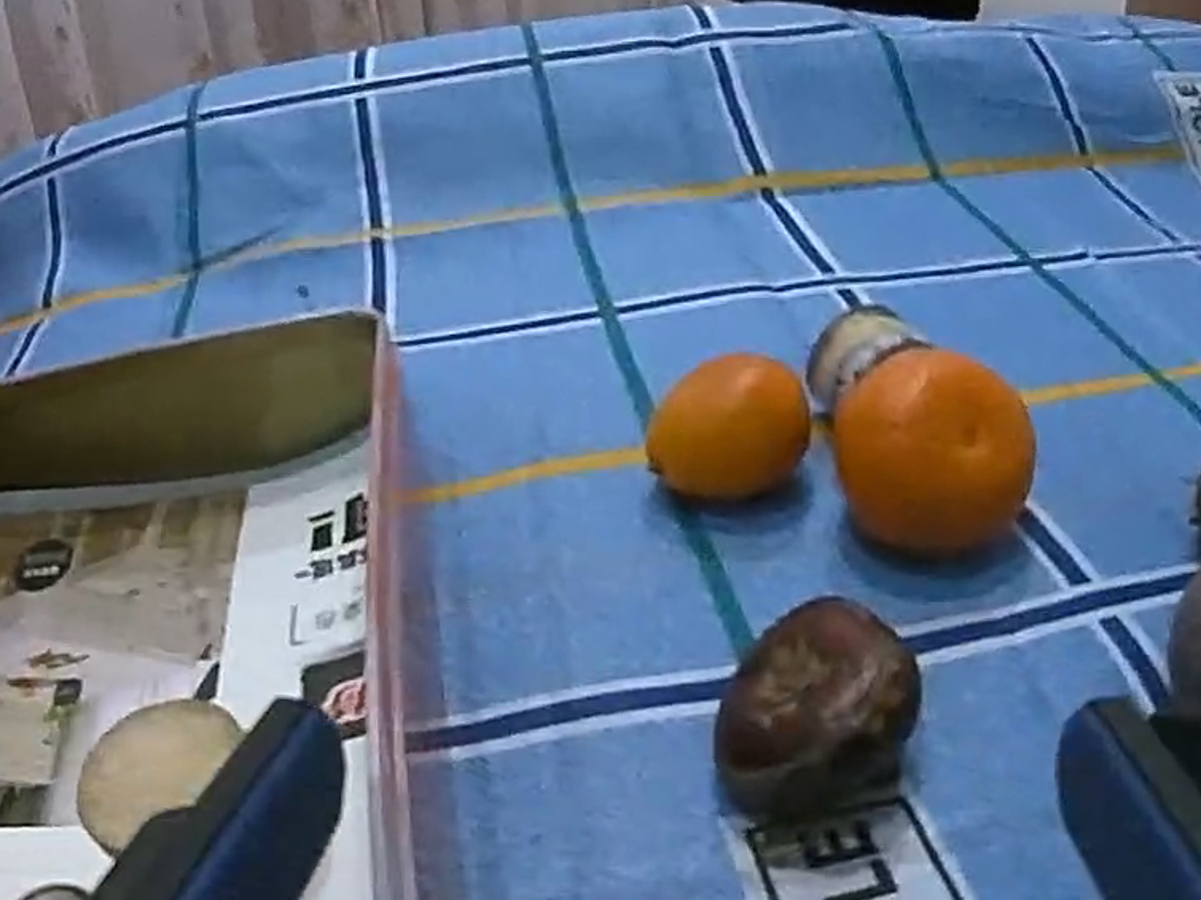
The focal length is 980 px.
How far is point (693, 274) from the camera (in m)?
0.335
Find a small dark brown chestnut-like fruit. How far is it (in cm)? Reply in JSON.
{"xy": [816, 717], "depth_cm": 15.7}
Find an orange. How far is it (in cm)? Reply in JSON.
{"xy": [931, 437], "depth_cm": 20.4}
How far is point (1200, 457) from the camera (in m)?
0.246
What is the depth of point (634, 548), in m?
0.226
